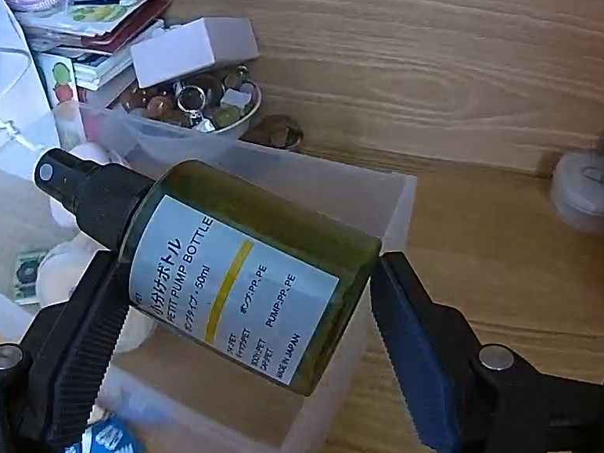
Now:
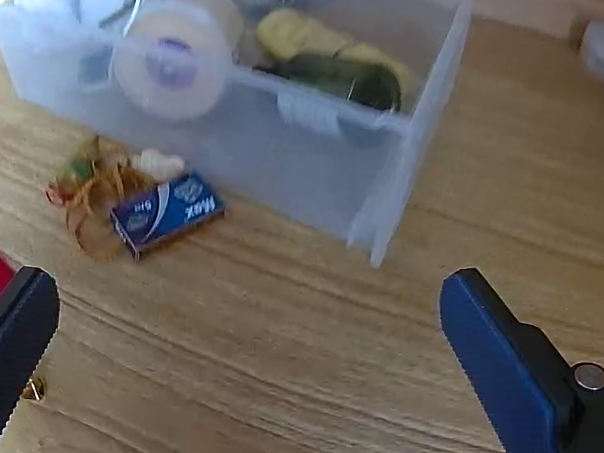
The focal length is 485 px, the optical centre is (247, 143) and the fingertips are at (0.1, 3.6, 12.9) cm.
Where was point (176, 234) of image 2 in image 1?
out of view
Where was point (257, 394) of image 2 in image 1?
out of view
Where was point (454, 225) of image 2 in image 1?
out of view
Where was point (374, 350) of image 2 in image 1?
out of view
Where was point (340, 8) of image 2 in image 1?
[270, 210]
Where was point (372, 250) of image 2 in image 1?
out of view
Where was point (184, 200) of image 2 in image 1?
[105, 447]
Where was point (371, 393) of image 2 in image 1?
out of view
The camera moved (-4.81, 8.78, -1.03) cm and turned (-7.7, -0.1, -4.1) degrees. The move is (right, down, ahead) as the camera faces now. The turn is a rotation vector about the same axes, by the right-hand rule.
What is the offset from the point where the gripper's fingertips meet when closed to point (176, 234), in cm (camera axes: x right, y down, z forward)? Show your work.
Same point in image 1: out of view, so can't triangulate
Estimated depth ≈ 21.0 cm
Right of the camera = (x − centre x) × depth ÷ focal length = (176 − 247) × 21.0 ÷ 485 = -3.1 cm
Down from the camera = (y − centre y) × depth ÷ focal length = (234 − 143) × 21.0 ÷ 485 = 3.9 cm
Offset = (right, down, depth) − fingertips = (-3.1, 3.9, 21.0) − (0.1, 3.6, 12.9) = (-3.2, 0.3, 8.1) cm
Is that point where the fingertips would close? no
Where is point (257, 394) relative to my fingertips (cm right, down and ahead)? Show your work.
Same point in image 1: out of view, so can't triangulate
Estimated depth ≈ 16.0 cm
Right of the camera ≈ 0.4 cm
Down from the camera ≈ 9.2 cm
Offset = (right, down, depth) − fingertips = (0.4, 9.2, 16.0) − (0.1, 3.6, 12.9) = (0.3, 5.6, 3.1) cm
Is that point where the fingertips would close? no
